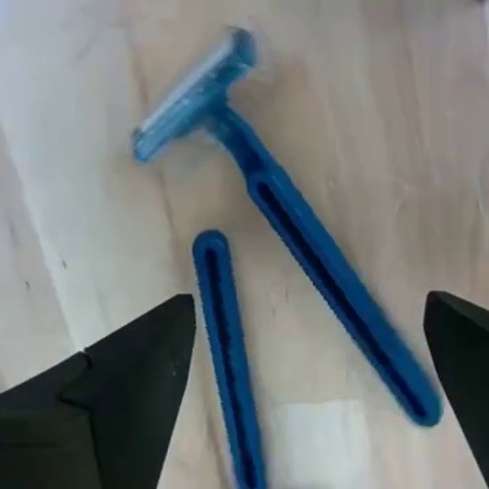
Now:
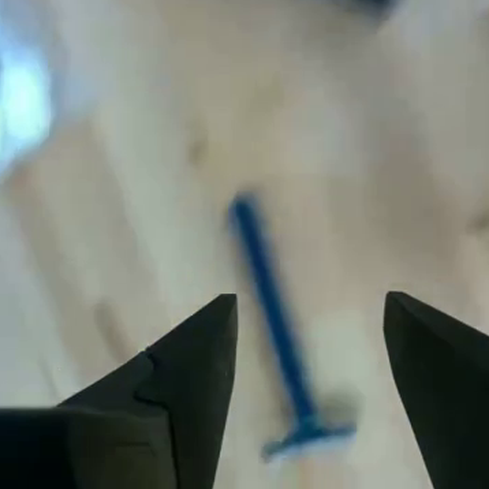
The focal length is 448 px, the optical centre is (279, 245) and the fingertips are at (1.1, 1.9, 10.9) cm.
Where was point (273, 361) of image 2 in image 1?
[226, 449]
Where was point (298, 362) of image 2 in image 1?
[259, 456]
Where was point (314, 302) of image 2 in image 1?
[292, 389]
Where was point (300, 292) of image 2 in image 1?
[276, 370]
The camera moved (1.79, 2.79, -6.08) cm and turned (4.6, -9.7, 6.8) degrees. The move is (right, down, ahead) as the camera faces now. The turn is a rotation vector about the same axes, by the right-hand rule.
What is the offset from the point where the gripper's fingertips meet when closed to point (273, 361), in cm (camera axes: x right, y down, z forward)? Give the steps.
In image 1: (226, 449)
Lens distortion: small
With the camera's turn undone = (226, 449) rotated by (-4.6, 9.7, -6.8) degrees = (329, 494)
Disparity in y = 494 - 361 = 133 px
Pixels from centre = 494 - 245 = 249 px
Depth = (focal length * move down - pixels from centre * move ahead) / disparity = (448 * 2.79 - 249 * (-6.08)) / 133 = (1249.92 - (-1513.92)) / 133 = 2763.84 / 133 = 20.8 cm
Right of the camera = (x - centre x) * depth / focal length = (273 - 279) * 20.8 / 448 = -0.3 cm
Down from the camera = (y - centre y) * depth / focal length = (361 - 245) * 20.8 / 448 = 5.4 cm
From the fingertips = (right, down, depth) - fingertips = (-0.3, 5.4, 20.8) - (1.1, 1.9, 10.9) = (-1.4, 3.5, 9.9) cm
Between the fingers? no
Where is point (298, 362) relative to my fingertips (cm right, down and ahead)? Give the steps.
In image 1: (259, 456)
Lens distortion: small
With the camera's turn undone = (259, 456) rotated by (-4.6, 9.7, -6.8) degrees = (365, 501)
Disparity in y = 501 - 362 = 139 px
Pixels from centre = 501 - 245 = 256 px
Depth = (focal length * move down - pixels from centre * move ahead) / disparity = (448 * 2.79 - 256 * (-6.08)) / 139 = (1249.92 - (-1556.48)) / 139 = 2806.4 / 139 = 20.2 cm
Right of the camera = (x - centre x) * depth / focal length = (298 - 279) * 20.2 / 448 = 0.9 cm
Down from the camera = (y - centre y) * depth / focal length = (362 - 245) * 20.2 / 448 = 5.3 cm
From the fingertips = (right, down, depth) - fingertips = (0.9, 5.3, 20.2) - (1.1, 1.9, 10.9) = (-0.2, 3.4, 9.3) cm
Between the fingers? no
